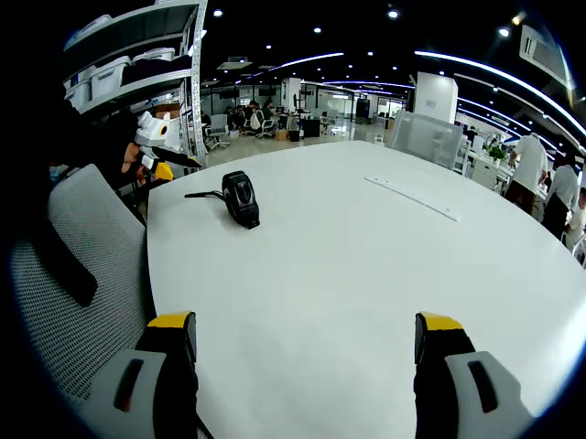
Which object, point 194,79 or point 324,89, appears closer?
point 194,79

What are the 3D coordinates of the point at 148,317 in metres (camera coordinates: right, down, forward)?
(-0.217, 0.132, 0.191)

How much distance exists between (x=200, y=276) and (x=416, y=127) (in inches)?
49.92

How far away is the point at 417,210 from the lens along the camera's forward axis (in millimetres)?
412

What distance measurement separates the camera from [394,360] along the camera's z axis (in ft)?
0.49

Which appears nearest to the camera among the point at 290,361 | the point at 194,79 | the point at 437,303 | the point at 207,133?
the point at 290,361

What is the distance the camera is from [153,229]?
1.111 ft

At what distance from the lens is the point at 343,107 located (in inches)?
207.79

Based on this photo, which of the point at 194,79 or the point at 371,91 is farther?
the point at 371,91

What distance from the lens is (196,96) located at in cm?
83.4

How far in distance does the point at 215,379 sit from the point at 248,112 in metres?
5.75

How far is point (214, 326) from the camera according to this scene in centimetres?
18.6

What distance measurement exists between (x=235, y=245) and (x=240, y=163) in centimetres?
48.1

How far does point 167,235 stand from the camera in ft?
1.05

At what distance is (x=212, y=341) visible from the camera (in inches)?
6.69

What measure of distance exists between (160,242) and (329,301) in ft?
1.04

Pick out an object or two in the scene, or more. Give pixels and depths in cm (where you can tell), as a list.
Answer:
- mesh chair (82,273)
- tape measure (239,197): 32.8 cm

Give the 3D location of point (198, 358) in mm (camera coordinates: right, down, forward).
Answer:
(-109, 142, 149)
